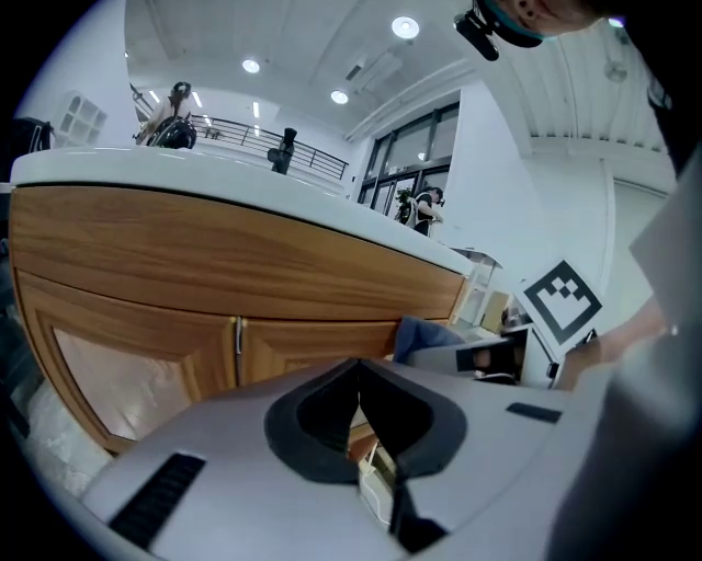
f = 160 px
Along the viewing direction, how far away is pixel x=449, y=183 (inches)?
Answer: Approximately 90.9 inches.
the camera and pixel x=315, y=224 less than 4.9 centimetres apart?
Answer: No.
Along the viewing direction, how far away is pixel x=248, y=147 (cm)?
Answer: It's roughly 381.0 centimetres from the lens.
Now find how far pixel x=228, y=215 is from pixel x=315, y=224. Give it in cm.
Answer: The distance is about 5.6 centimetres.
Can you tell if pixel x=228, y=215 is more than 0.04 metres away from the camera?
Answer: Yes.
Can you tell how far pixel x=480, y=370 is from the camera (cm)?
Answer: Pixel x=480, y=370 sits about 11.3 centimetres away.
